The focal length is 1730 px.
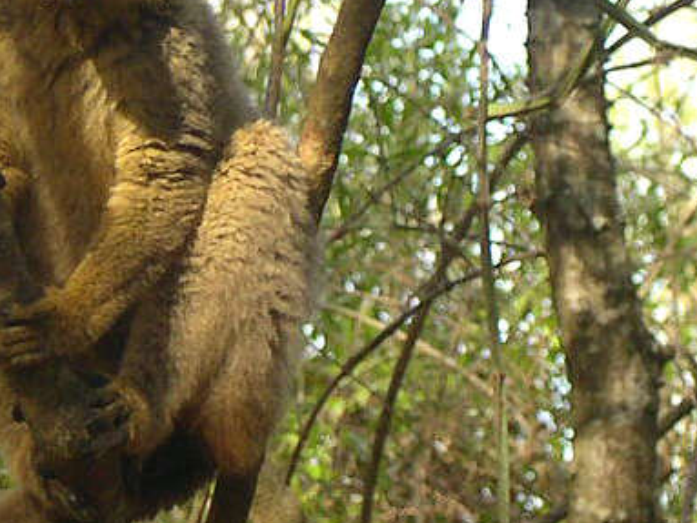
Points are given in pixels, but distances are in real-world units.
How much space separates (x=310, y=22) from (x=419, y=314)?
12.0 feet

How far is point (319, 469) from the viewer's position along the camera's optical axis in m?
8.49

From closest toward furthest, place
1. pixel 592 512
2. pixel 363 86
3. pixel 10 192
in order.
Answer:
pixel 10 192
pixel 592 512
pixel 363 86

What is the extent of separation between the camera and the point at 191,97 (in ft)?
13.8

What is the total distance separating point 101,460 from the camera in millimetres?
3552

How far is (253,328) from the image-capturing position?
4.11m

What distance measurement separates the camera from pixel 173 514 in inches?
329

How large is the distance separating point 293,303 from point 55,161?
0.68m

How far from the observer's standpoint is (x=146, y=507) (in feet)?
14.3

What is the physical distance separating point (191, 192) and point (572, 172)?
190 centimetres

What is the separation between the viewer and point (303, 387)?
28.2ft

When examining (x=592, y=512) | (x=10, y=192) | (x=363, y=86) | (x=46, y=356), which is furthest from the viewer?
(x=363, y=86)

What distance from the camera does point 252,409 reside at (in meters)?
4.06

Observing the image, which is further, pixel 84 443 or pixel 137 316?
pixel 137 316

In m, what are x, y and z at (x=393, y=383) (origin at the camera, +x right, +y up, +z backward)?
(0.13, -0.35, -4.99)

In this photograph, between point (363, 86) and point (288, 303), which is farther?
point (363, 86)

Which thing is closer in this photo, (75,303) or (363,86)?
(75,303)

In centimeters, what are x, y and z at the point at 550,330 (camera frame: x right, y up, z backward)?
(99, -34, -867)

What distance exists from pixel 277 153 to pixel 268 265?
275mm

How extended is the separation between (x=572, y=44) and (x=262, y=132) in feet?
5.75

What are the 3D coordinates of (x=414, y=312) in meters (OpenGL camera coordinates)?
(0.20, -0.16, -5.37)

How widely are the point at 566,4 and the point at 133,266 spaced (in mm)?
2294

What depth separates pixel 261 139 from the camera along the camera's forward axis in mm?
4222
